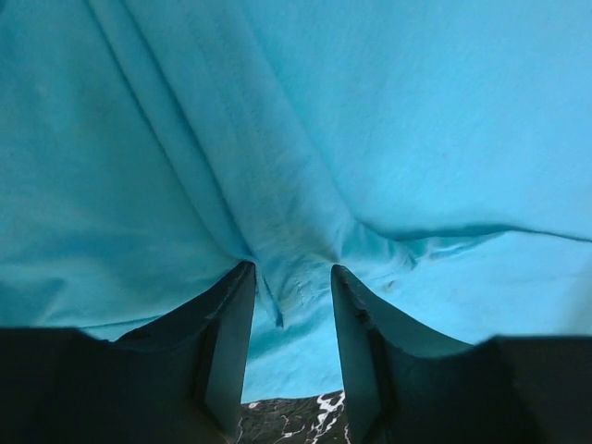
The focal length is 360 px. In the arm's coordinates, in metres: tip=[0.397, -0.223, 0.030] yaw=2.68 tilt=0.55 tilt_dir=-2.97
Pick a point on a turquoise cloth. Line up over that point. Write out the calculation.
Turquoise cloth: pixel (403, 142)
Spot straight below the gripper: (288, 266)
Offset right in the picture: about 0.057 m
Offset up in the picture: about 0.044 m
Picture right, in the arm's axes = (cos(yaw), sin(yaw)) = (cos(2.68), sin(2.68)) = (-0.895, 0.445)
Picture up, in the arm's axes = (-sin(yaw), cos(yaw)) = (-0.445, -0.895)
Move = offset right * picture right + offset up * picture up = 0.057 * (-0.895, 0.445) + 0.044 * (-0.445, -0.895) = (-0.071, -0.014) m
Target = tip + move = (0.397, -0.223) + (-0.071, -0.014) = (0.326, -0.237) m
Length of the move = sqrt((-0.071)^2 + (-0.014)^2) = 0.072 m
Already lined up (within 0.02 m)? 0.072 >= 0.02, so no
